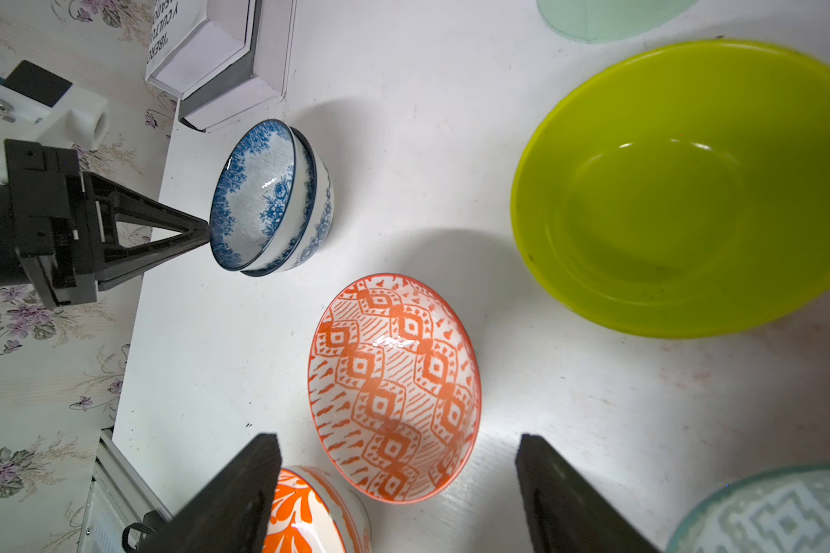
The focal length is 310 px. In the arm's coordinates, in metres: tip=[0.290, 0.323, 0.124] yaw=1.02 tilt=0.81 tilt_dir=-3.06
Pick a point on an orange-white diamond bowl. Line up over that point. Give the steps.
Orange-white diamond bowl: pixel (392, 383)
Spot straight below the gripper: (474, 401)
Gap right in the image: about -0.068 m
Gap up in the image: about -0.002 m
Image right, in the arm's axes = (cos(yaw), sin(yaw)) = (cos(1.02), sin(1.02)) = (0.523, 0.852)
Image up, in the arm's axes = (-sin(yaw), cos(yaw)) = (-0.852, 0.523)
Move = gap right * image right + gap up * image up = -0.068 * (0.523, 0.852) + (-0.002) * (-0.852, 0.523) = (-0.034, -0.059) m
Target = tip + move = (0.290, 0.323) + (-0.034, -0.059) = (0.256, 0.264) m
Length of the move = sqrt((-0.034)^2 + (-0.059)^2) = 0.068 m
Lined up before the move (within 0.02 m)? 0.068 >= 0.02, so no
